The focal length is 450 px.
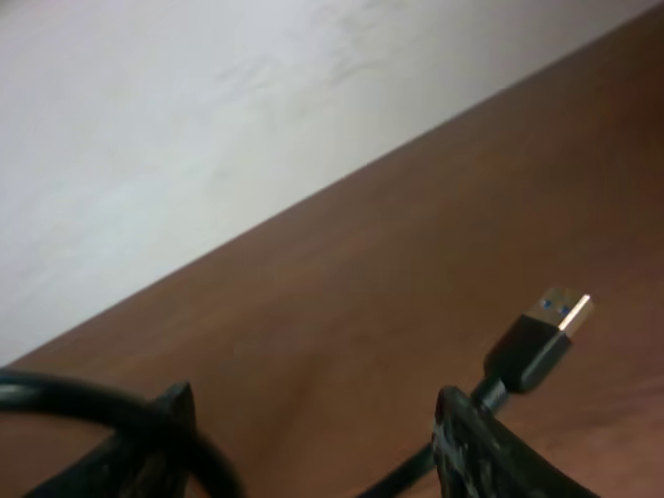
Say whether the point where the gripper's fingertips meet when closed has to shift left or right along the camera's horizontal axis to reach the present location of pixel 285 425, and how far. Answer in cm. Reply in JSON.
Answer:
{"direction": "left", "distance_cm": 4.2}

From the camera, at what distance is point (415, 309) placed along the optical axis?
454mm

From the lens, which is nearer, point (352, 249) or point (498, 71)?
point (352, 249)

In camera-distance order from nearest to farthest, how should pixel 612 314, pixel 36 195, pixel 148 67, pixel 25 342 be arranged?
pixel 612 314 → pixel 148 67 → pixel 36 195 → pixel 25 342

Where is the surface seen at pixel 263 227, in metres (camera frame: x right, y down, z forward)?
(-0.099, -0.031, 0.645)

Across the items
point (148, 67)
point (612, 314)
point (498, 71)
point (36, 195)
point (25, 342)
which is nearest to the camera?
point (612, 314)

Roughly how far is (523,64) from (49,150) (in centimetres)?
60.8

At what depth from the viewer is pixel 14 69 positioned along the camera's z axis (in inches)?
17.65

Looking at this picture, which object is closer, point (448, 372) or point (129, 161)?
point (448, 372)

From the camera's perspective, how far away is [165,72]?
49.0 cm

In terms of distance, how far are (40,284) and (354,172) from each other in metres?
0.468

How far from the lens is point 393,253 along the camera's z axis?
1.680 ft

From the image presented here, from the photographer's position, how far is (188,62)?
490 millimetres

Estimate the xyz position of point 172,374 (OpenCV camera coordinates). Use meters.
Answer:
(-0.192, 0.150, 0.533)

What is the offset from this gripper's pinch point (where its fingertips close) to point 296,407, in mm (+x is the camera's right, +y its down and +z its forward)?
(-32, 120, 342)

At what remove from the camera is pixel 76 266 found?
61.1 cm

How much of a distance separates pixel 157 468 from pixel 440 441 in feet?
0.180

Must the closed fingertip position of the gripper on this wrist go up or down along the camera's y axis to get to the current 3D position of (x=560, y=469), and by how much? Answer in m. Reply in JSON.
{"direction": "down", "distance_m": 0.121}

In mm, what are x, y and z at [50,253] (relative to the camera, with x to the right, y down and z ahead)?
(-378, 7, 588)

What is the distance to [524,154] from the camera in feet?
1.737

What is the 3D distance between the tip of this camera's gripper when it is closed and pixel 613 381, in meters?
0.333

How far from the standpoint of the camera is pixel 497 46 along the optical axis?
580mm

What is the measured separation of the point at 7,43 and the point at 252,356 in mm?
406

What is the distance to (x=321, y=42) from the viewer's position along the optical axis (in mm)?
517

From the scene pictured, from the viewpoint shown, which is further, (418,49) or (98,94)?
(418,49)

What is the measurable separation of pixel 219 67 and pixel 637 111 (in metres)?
0.468

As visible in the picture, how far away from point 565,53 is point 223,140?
0.473 m
